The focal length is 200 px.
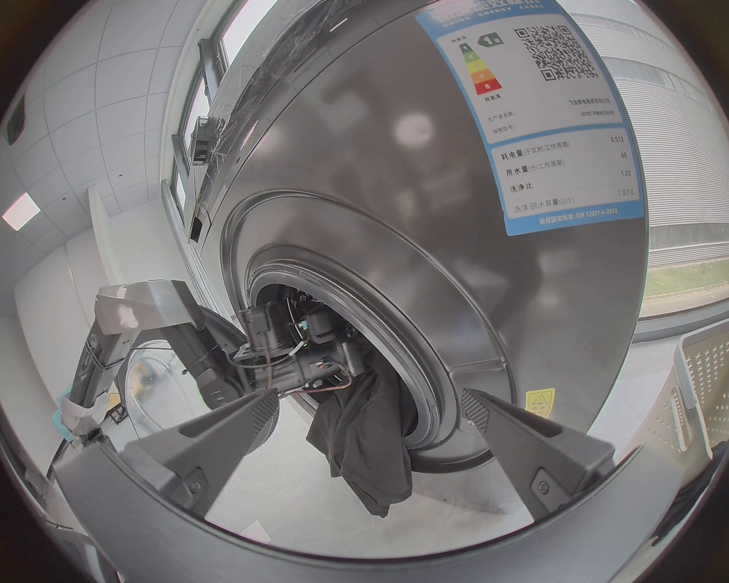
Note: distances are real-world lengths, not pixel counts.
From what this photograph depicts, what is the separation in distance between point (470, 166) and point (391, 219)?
0.045 metres

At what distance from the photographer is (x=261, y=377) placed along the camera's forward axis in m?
0.217

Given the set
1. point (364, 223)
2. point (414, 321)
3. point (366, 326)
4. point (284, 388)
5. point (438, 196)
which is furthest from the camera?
point (284, 388)

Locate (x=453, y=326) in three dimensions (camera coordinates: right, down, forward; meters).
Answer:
(0.053, 0.021, 0.111)

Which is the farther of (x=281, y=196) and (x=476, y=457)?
(x=476, y=457)

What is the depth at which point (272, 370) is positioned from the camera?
0.729 feet

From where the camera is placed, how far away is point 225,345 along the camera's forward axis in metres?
0.323

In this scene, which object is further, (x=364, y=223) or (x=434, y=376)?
(x=434, y=376)

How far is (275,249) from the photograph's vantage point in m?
0.181

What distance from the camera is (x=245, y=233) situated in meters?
0.196

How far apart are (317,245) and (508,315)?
5.15 inches

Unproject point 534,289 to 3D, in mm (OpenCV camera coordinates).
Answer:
(77, -1, 73)

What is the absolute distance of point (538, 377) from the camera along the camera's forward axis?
8.7 cm

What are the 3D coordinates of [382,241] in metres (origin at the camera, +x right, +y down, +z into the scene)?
(0.010, -0.028, 0.109)

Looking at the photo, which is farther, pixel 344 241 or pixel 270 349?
pixel 270 349

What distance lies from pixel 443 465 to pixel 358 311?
0.256 meters

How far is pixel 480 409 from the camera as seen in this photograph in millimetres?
79

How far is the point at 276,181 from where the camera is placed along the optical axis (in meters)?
0.126

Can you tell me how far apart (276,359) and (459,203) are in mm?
247

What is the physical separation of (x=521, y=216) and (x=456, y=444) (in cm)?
22.4

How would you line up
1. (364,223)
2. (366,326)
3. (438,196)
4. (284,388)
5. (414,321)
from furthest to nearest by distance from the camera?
(284,388) > (366,326) > (414,321) > (364,223) > (438,196)

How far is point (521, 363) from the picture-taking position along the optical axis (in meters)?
0.091
